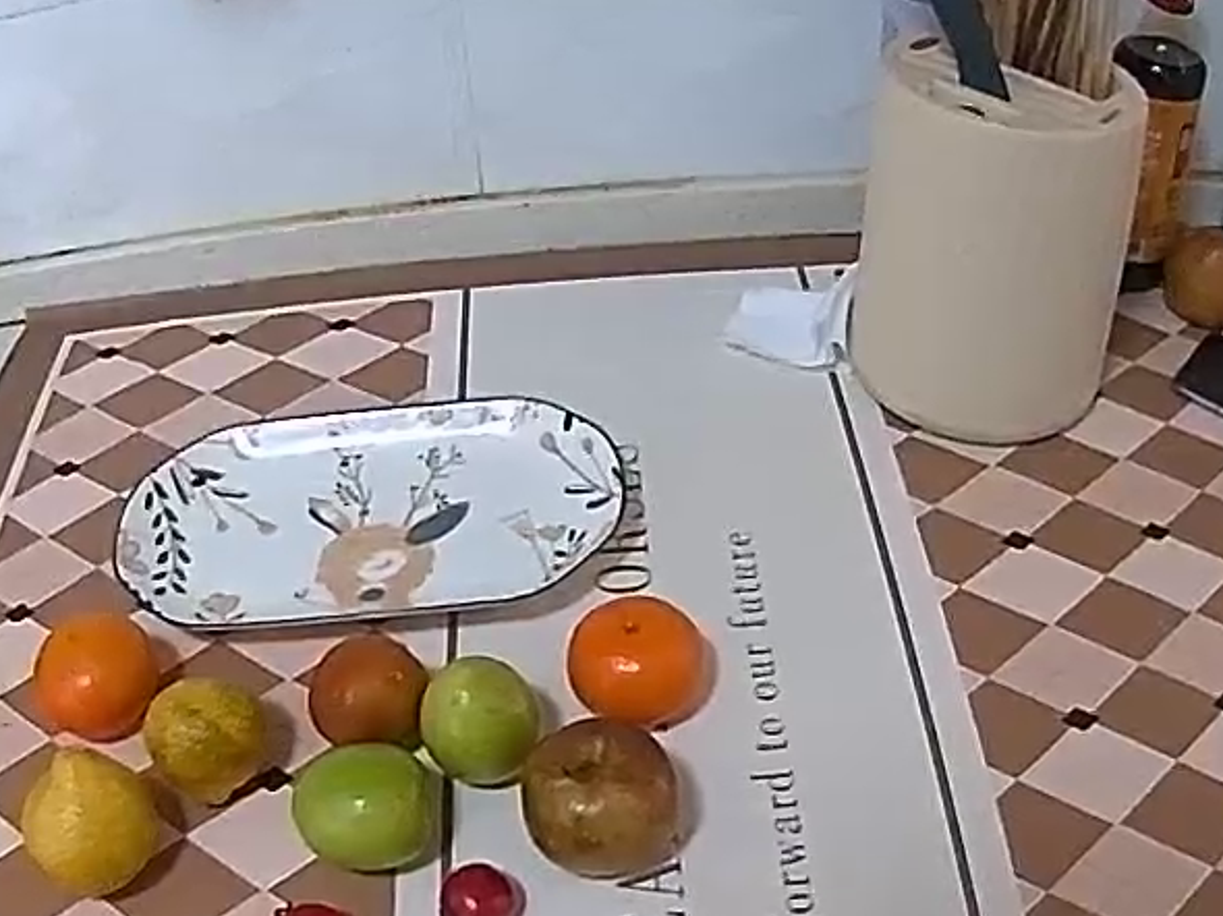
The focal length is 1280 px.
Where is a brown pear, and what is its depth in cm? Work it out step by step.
Position in the image: (602, 794)
Opposite edges: (588, 718), (620, 880)
Span in the image = √((620 − 588)² + (880 − 718)²) = 165 px
Physical span ≈ 6.9 cm
Distance from the camera = focal length × physical span ÷ span in the image = 1280 × 6.9 ÷ 165 = 53.5 cm
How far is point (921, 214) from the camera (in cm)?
63.3
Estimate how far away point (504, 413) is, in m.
0.715
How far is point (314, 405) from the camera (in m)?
0.770
